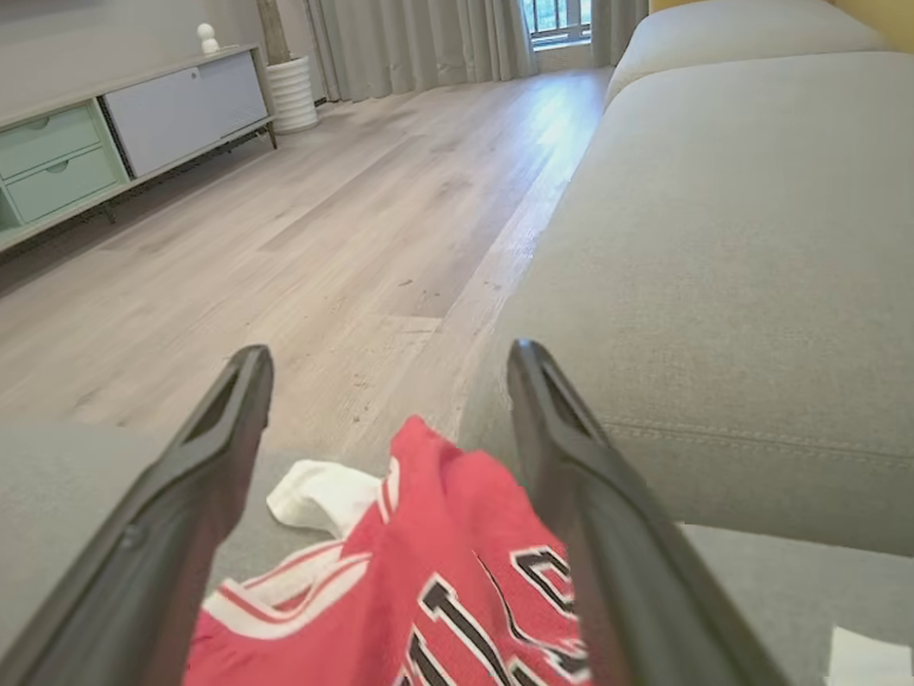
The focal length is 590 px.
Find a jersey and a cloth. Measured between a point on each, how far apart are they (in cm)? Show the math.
Jersey: at (420, 608), depth ≈ 21.3 cm
Cloth: at (325, 495), depth ≈ 33.0 cm
Gap in the image plane ≈ 4.6 cm
Depth gap = 33.0 - 21.3 = 11.7 cm
Distance = √(gap in the image plane² + depth gap²) = √(4.6² + 11.7²) = 12.6 cm
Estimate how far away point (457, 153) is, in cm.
221.5
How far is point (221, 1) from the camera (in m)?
2.994
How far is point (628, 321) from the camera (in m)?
0.455
